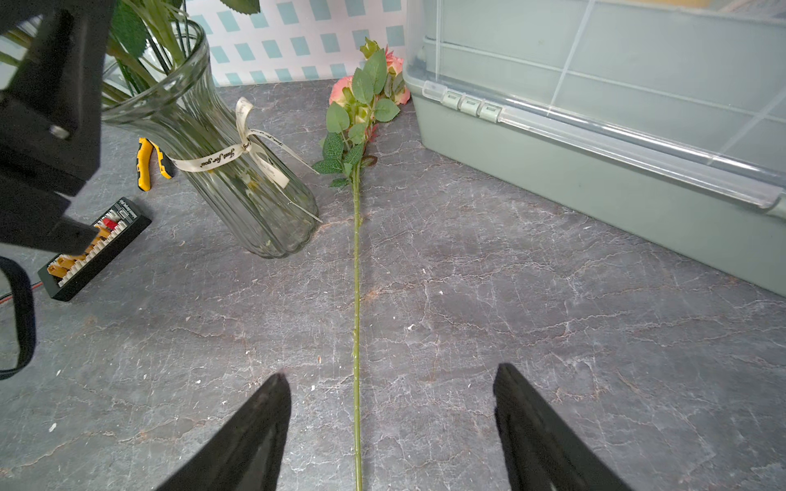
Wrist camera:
If the long green stem seen at (356, 178) is dragged toward the ribbon seen at (203, 164), which side of the long green stem seen at (356, 178) leads, left or right?
left

From the camera's view, which way, right or left, would the gripper need to slide to meet the ribbon seen at (203, 164)?
left

Which way does the vase seen at (181, 115) slide in the picture if it's pulled away from the long green stem seen at (356, 178), right or left?
left

If a portrait-mode effect kept the foreground crisp and blurred the background, which of the long green stem seen at (356, 178) or the vase seen at (181, 115) would end up blurrier?
the long green stem

